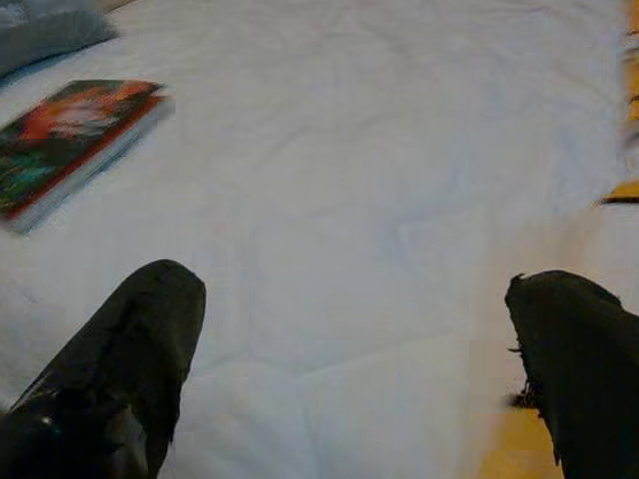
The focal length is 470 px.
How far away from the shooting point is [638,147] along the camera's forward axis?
35.3 centimetres

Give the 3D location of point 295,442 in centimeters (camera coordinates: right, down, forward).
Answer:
(-1.3, 10.9, 24.8)

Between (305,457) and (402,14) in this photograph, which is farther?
(402,14)

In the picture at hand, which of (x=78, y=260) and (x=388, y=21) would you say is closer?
(x=78, y=260)

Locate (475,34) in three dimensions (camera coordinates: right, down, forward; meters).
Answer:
(0.181, -0.238, 0.545)

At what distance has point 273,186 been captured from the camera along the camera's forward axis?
37.8 centimetres

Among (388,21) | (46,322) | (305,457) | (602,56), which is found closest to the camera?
(305,457)

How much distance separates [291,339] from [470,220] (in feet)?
0.483

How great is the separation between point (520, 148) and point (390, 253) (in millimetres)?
153

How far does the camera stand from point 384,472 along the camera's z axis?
0.747ft

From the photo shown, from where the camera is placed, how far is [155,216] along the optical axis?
0.370m

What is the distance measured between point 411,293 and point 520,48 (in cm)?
36.3

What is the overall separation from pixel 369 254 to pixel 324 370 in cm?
8.6

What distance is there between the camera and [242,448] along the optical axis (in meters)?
0.257

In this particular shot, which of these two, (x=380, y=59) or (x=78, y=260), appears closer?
(x=78, y=260)

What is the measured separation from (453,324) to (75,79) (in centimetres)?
55.7

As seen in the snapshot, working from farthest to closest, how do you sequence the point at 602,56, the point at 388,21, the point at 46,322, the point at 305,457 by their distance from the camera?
the point at 388,21
the point at 602,56
the point at 46,322
the point at 305,457

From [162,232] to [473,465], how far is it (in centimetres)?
26.1

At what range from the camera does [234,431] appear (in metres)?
0.261

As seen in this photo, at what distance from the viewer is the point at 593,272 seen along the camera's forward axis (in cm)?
22.0

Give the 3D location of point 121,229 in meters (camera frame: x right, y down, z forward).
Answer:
(-0.155, -0.007, 0.364)

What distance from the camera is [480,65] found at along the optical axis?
486 mm

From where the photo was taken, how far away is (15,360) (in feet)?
1.103
